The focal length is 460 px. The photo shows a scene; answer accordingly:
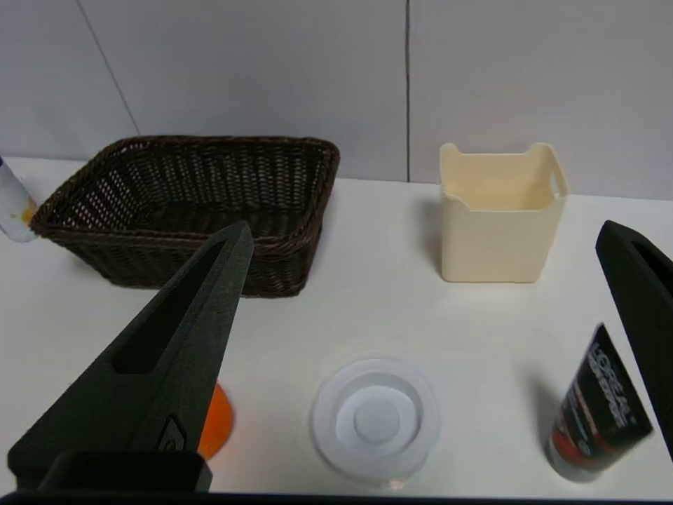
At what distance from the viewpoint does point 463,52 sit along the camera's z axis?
18.76 inches

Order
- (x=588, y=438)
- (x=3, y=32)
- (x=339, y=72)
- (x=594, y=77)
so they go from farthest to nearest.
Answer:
(x=3, y=32), (x=339, y=72), (x=594, y=77), (x=588, y=438)

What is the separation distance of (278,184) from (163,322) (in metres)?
0.502

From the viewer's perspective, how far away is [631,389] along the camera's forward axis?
0.254 metres

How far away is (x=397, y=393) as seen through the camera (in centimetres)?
41.1

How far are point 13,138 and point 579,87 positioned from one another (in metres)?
0.798

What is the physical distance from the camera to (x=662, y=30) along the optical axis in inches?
16.16

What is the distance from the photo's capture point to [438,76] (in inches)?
19.78

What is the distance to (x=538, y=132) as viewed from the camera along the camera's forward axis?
522 millimetres

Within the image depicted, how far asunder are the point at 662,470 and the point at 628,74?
0.380 metres

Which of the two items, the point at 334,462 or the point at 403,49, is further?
the point at 403,49

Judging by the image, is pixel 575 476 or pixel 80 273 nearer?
pixel 575 476

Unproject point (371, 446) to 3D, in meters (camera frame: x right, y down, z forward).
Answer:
(0.029, 0.163, 0.379)

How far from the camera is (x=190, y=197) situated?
0.630 m

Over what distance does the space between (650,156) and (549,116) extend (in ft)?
0.448

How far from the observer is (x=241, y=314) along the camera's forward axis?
496mm

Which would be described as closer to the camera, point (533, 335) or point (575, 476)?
point (575, 476)

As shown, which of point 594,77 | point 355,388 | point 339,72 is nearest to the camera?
point 355,388

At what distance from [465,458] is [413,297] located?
17.5 cm

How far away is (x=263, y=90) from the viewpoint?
1.877 ft

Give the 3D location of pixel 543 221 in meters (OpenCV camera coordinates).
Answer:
(0.195, -0.029, 0.411)

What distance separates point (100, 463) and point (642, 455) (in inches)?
16.42

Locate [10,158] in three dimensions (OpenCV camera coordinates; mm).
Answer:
(-508, -146, 769)
